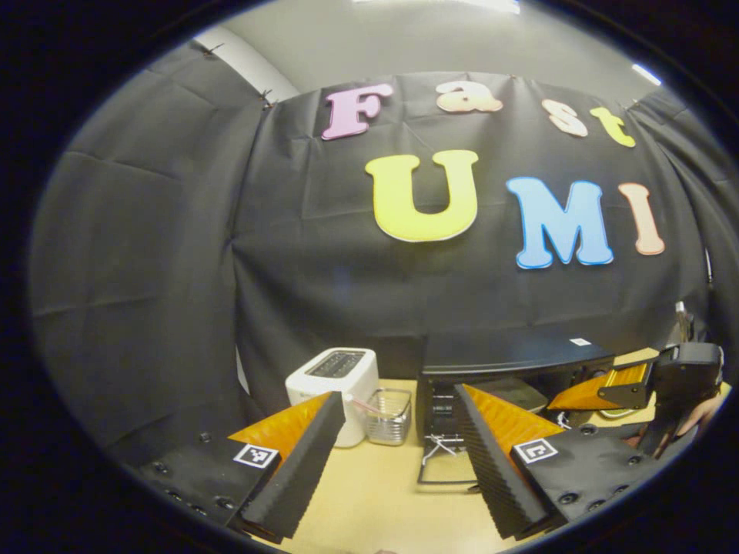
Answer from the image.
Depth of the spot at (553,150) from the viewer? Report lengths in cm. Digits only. 57.1
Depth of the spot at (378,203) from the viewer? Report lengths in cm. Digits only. 69.9
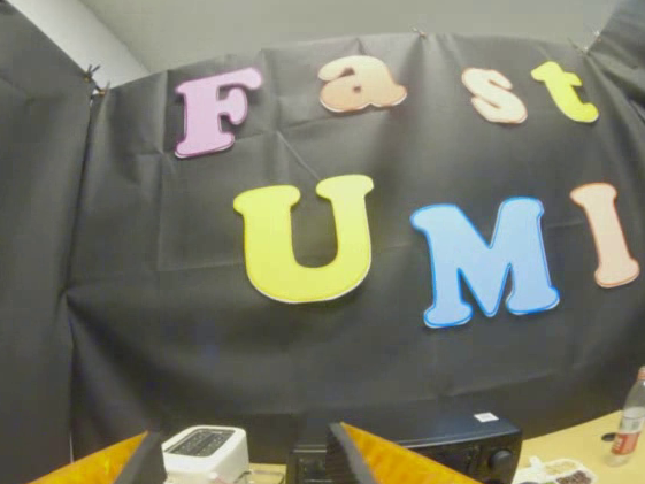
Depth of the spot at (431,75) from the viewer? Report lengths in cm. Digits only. 105.3
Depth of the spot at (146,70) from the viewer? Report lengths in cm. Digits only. 226.7
